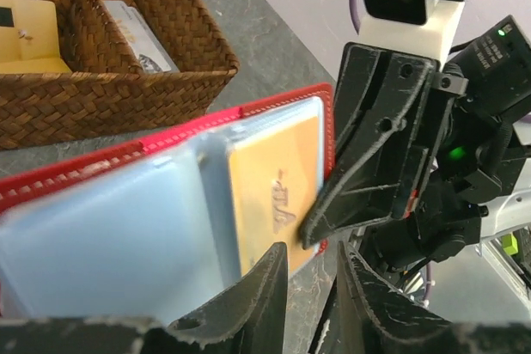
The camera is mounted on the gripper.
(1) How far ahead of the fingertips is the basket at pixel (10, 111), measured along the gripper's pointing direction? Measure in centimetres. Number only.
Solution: 10.5
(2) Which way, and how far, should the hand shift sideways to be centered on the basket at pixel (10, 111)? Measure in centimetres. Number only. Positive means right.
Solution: -18.2
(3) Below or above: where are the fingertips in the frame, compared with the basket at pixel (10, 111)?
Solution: below
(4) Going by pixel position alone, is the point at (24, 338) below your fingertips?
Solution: yes
